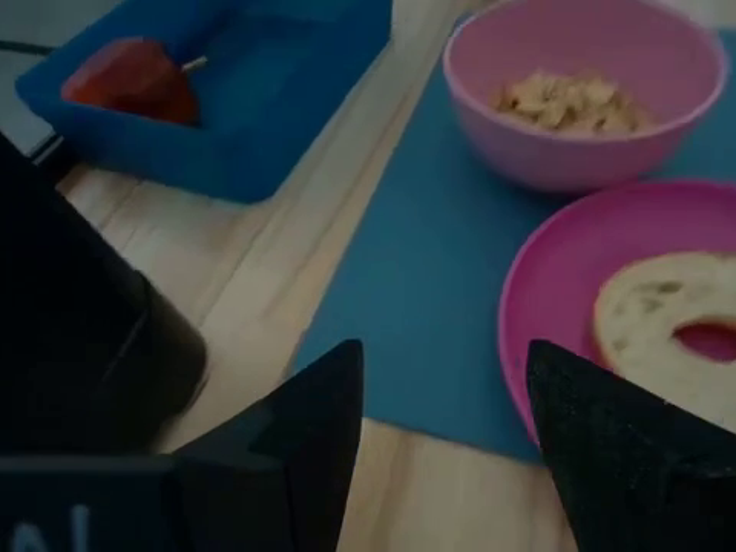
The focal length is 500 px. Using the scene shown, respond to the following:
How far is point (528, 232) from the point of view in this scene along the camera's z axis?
0.290m

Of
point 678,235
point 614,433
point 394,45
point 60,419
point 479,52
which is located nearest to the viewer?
point 614,433

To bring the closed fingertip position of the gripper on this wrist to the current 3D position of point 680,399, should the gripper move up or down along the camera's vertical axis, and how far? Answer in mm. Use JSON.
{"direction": "down", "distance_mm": 30}

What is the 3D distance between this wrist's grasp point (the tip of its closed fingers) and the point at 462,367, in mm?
142

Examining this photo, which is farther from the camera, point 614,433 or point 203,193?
point 203,193

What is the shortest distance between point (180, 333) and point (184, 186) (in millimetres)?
142

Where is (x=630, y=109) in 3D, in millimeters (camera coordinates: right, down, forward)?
(164, -104, 297)

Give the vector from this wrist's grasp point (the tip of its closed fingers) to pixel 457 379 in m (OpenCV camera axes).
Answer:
(0.025, 0.031, 0.134)

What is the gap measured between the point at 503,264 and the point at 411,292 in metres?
0.055

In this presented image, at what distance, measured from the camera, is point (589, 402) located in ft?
0.245

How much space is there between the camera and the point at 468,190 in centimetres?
31.7

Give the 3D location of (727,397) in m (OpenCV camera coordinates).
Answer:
(0.145, 0.049, 0.187)

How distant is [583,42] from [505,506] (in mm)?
292

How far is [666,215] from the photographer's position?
26.1 cm

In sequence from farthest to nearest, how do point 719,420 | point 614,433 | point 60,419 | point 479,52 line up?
point 479,52, point 60,419, point 719,420, point 614,433

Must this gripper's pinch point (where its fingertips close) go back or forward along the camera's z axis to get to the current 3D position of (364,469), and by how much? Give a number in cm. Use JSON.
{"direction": "forward", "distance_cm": 11.7}

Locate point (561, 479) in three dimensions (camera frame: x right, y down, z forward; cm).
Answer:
(3.5, 3.7, 8.6)

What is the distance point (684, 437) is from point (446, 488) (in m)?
0.170

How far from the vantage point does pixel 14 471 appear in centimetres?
3.5

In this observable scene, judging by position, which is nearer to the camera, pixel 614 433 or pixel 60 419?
pixel 614 433

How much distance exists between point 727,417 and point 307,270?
220mm

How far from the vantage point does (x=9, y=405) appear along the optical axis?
18.8 centimetres

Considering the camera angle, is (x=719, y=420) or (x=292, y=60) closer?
(x=719, y=420)

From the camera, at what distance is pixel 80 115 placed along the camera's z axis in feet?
1.096

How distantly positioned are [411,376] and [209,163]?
0.181 meters

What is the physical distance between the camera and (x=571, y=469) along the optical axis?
0.082 metres

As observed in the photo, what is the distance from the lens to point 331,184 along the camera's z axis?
0.341 meters
